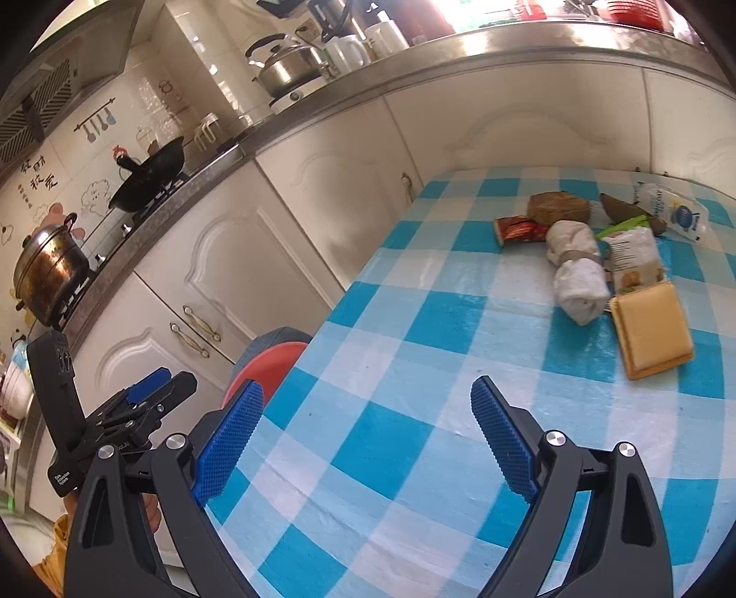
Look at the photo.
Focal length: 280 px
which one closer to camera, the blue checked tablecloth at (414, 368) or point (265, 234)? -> In the comparison between the blue checked tablecloth at (414, 368) and point (265, 234), the closer to the camera is the blue checked tablecloth at (414, 368).
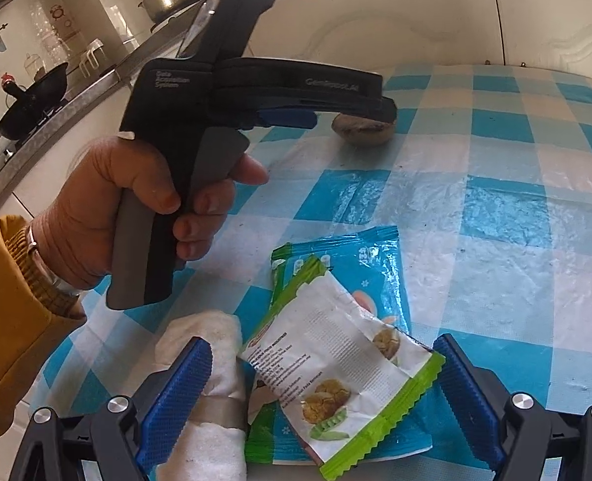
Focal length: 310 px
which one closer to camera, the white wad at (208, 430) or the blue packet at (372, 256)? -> In the comparison between the white wad at (208, 430) and the blue packet at (372, 256), the closer to the camera is the white wad.
